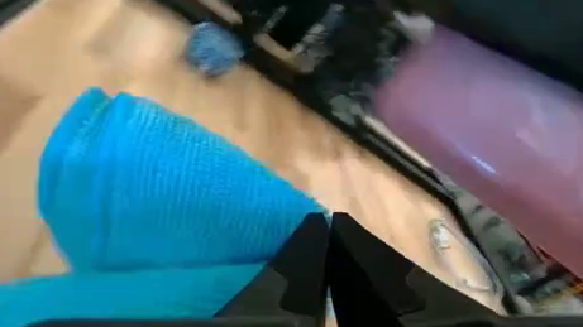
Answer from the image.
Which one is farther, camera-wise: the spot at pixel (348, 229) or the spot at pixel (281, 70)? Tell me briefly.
The spot at pixel (281, 70) is the farther one.
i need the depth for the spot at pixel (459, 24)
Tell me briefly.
Maybe 11.3 cm.
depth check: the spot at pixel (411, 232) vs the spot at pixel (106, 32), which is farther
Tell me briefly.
It would be the spot at pixel (411, 232).
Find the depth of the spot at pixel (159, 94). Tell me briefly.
41.6 cm from the camera.
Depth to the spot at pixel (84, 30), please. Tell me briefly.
Looks like 40.6 cm.
